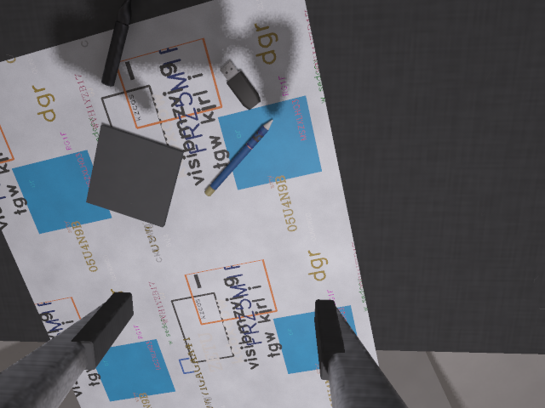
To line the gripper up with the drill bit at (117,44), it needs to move 120 mm left.
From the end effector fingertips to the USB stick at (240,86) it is 229 mm.
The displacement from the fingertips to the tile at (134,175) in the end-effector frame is 118 mm left, 12 mm up and 216 mm forward.
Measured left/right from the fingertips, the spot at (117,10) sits 121 mm left.
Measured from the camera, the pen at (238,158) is 364 mm away.
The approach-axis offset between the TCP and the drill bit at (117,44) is 210 mm.
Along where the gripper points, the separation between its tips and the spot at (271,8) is 216 mm.
